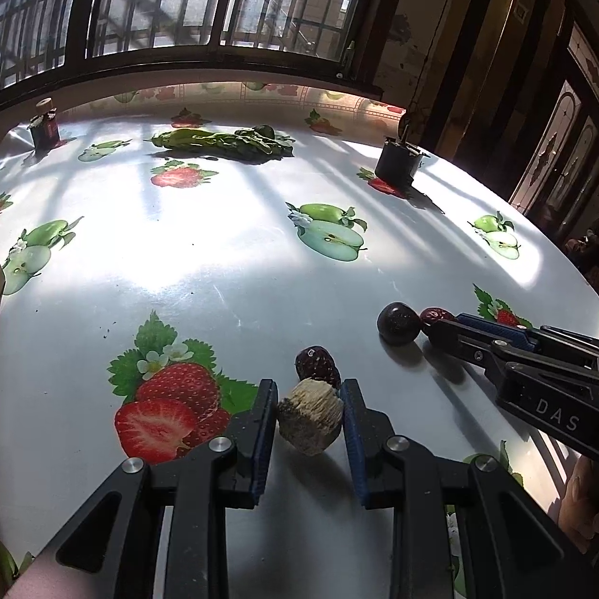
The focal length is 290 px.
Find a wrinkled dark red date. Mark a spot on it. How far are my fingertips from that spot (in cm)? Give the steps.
Where the fingertips would meet: at (308, 387), depth: about 13.1 cm
Wrinkled dark red date: at (318, 364), depth: about 13.9 cm
Ahead = object depth - fingertip depth = 13.9 - 13.1 = 0.8 cm
Right of the fingertips: about 0.5 cm
Down from the fingertips: about -0.9 cm
Total distance = sqrt(ahead^2 + right^2 + down^2) = sqrt(0.8^2 + 0.5^2 + (-0.9)^2) = 1.3 cm
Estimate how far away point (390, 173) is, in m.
0.37
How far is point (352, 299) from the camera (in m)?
0.20
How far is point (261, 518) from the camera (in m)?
0.10
